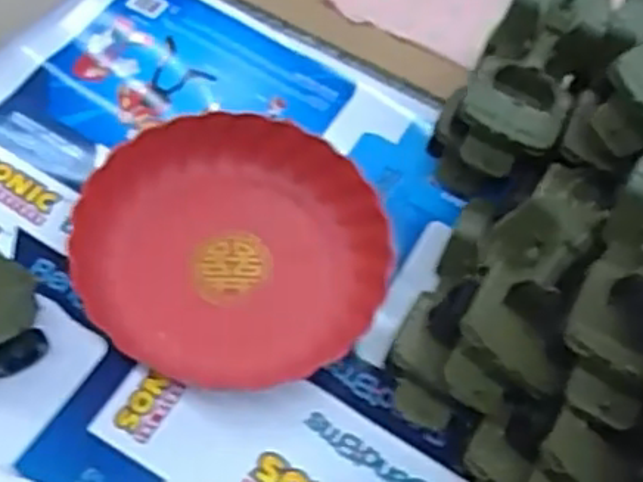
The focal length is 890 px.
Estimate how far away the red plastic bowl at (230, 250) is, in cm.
70.5
